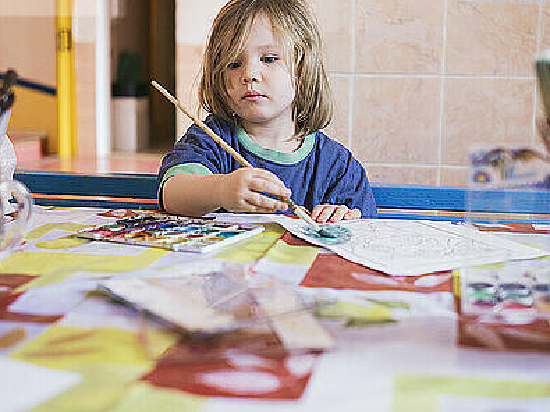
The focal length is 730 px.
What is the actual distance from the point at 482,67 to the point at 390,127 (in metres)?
0.26

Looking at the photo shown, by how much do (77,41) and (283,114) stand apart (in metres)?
4.06

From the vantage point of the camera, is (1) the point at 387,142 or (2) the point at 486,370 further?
(1) the point at 387,142

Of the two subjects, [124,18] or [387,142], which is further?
[124,18]

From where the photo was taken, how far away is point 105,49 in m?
5.28

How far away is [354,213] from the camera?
109 cm

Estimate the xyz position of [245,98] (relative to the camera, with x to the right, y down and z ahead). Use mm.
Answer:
(-53, -196, 1327)

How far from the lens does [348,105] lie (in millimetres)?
1802

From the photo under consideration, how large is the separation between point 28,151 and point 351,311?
4.58 metres

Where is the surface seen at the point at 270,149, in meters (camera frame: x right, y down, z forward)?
(-0.01, -0.11, 1.43)

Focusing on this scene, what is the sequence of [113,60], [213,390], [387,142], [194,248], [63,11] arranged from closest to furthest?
[213,390]
[194,248]
[387,142]
[63,11]
[113,60]

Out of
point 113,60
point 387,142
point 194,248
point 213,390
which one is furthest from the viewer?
point 113,60

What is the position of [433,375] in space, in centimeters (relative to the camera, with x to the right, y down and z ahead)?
(10, 11, 46)

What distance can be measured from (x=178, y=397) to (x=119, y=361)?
0.23 ft

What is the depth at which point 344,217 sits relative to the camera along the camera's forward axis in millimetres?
1075

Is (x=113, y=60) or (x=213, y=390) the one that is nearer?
(x=213, y=390)

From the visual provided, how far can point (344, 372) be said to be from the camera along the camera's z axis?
47 centimetres

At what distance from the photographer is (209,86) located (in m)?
1.43

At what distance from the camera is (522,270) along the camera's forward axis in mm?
709

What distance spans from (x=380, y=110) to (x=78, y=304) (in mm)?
1296

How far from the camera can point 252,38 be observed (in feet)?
4.40

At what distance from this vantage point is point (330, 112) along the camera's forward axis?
1.54m

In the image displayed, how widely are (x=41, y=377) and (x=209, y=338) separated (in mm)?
114
